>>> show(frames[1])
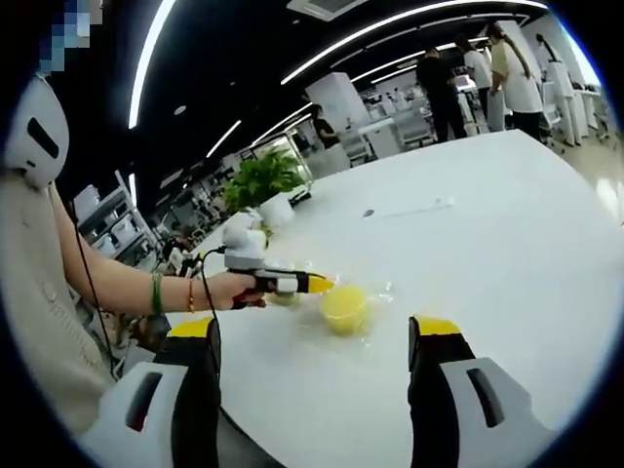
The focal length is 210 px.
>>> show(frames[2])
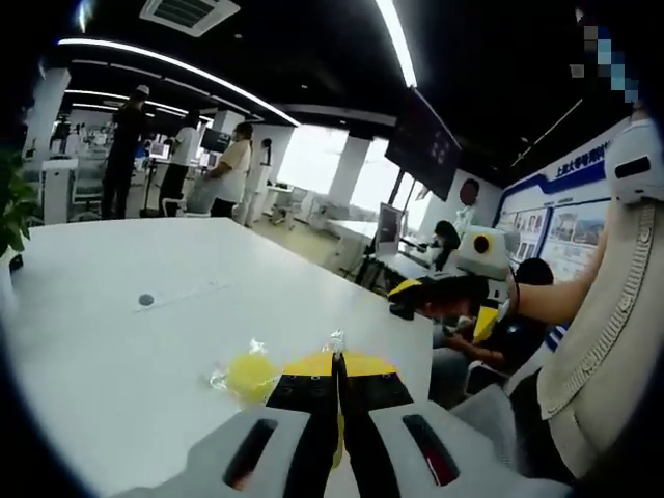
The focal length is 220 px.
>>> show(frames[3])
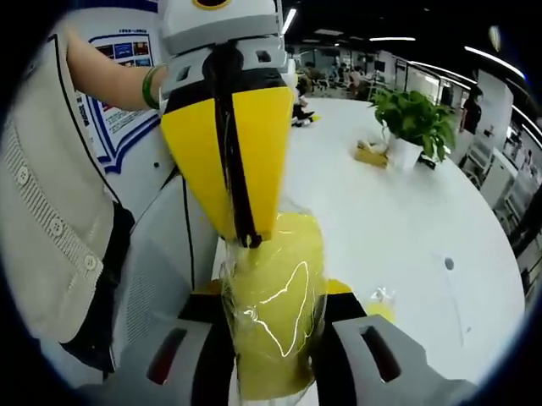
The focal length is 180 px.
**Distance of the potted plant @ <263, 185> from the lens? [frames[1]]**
Roughly 807 mm

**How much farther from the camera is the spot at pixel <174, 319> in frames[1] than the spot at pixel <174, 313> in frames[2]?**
265 mm

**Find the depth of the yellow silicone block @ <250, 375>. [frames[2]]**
Roughly 276 mm

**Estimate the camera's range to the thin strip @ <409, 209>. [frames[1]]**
Roughly 494 mm

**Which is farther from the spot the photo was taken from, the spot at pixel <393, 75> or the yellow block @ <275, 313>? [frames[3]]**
The spot at pixel <393, 75>

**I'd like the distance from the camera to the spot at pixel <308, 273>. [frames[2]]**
Roughly 835 mm

